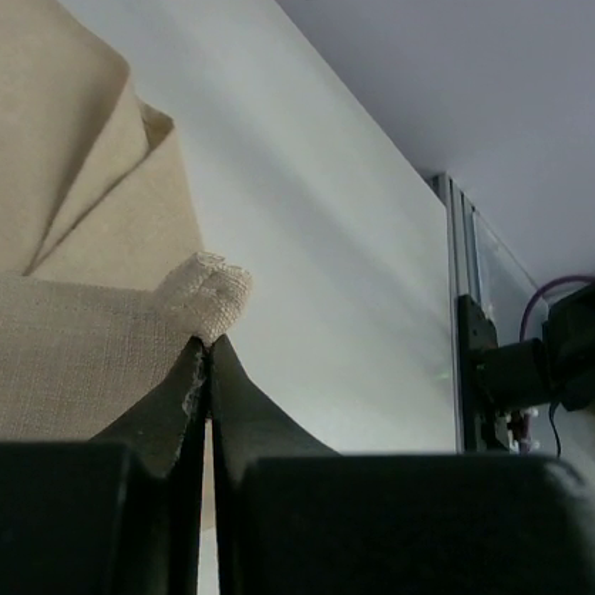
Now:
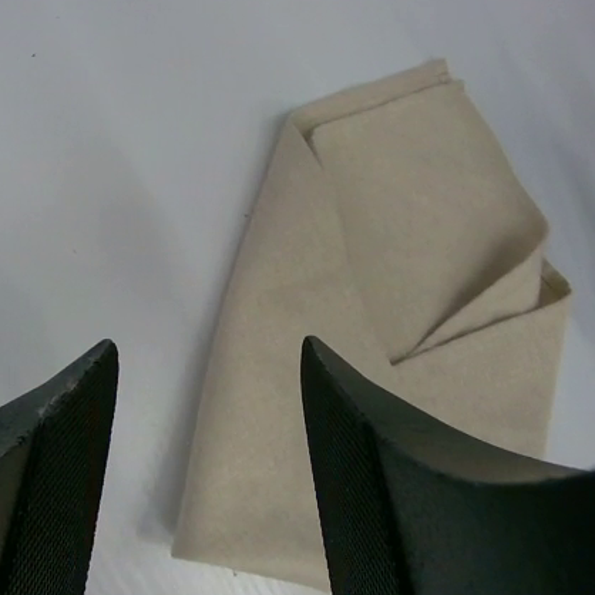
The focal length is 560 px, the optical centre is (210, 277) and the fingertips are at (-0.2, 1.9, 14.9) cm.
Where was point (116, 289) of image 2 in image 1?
out of view
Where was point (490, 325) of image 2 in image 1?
[104, 196]
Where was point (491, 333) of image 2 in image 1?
[109, 205]
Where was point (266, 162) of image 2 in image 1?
out of view
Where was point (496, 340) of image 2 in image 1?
[117, 211]
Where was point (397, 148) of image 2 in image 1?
out of view
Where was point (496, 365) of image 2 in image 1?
[130, 236]
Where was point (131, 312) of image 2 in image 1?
out of view
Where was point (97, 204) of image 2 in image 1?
out of view
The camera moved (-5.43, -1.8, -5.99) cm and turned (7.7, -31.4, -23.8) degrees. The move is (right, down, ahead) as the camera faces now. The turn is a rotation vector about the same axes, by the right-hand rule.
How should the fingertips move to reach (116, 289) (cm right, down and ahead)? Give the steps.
Match in image 1: out of view, so can't triangulate
Depth ≈ 27.6 cm
Right of the camera = (x - centre x) × depth / focal length = (116 - 210) × 27.6 / 560 = -4.6 cm
Down from the camera = (y - centre y) × depth / focal length = (289 - 277) × 27.6 / 560 = 0.6 cm
From the fingertips = (right, down, depth) - fingertips = (-4.6, 0.6, 27.6) - (-0.2, 1.9, 14.9) = (-4.4, -1.3, 12.7) cm
Between the fingers? no
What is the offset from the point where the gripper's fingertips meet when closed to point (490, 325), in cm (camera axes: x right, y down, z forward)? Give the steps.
Match in image 1: (104, 196)
Lens distortion: small
With the camera's turn undone = (104, 196) rotated by (-7.7, 31.4, 23.8) degrees = (441, 298)
Shift in x = 441 - 490 = -49 px
Pixels from centre = 441 - 210 = 231 px
Depth = (focal length × move right - pixels from centre × move ahead) / shift = (560 × (-5.43) - 231 × (-5.99)) / (-49) = (-3040.8 - (-1383.69)) / (-49) = -1657.11 / (-49) = 33.8 cm
Right of the camera = (x - centre x) × depth / focal length = (490 - 210) × 33.8 / 560 = 16.9 cm
Down from the camera = (y - centre y) × depth / focal length = (325 - 277) × 33.8 / 560 = 2.9 cm
From the fingertips = (right, down, depth) - fingertips = (16.9, 2.9, 33.8) - (-0.2, 1.9, 14.9) = (17.1, 1.0, 18.9) cm
Between the fingers? no
